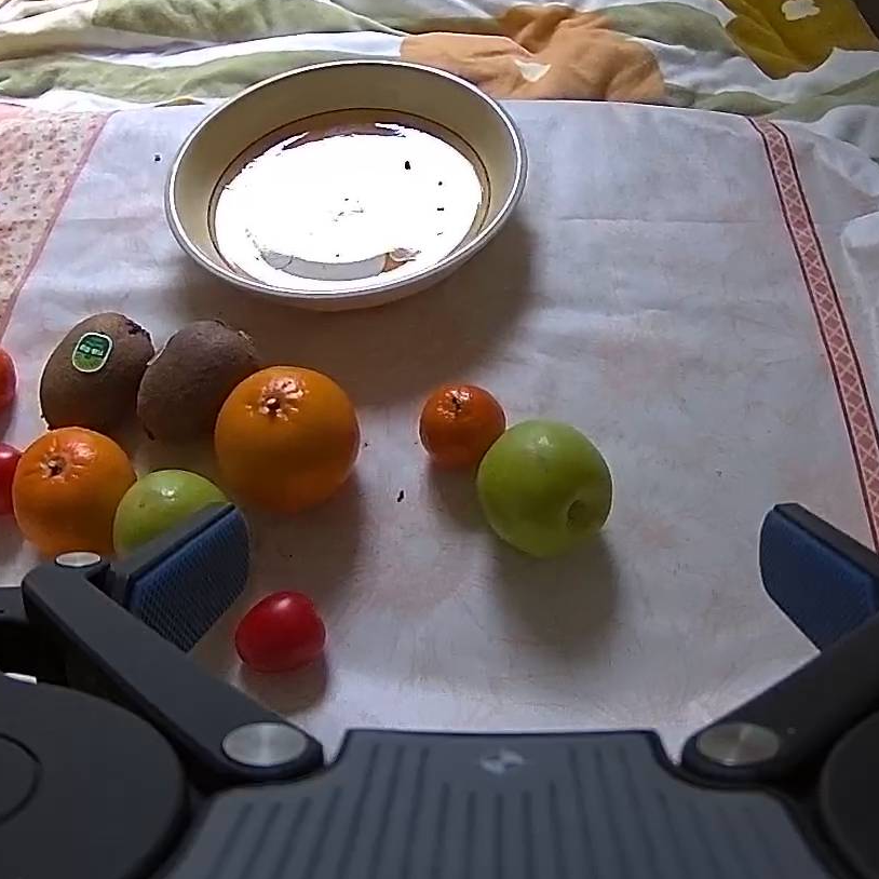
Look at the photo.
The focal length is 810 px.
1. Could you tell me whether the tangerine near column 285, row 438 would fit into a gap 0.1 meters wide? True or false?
true
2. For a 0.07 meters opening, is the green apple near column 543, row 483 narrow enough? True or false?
true
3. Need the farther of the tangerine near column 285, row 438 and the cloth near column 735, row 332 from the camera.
cloth
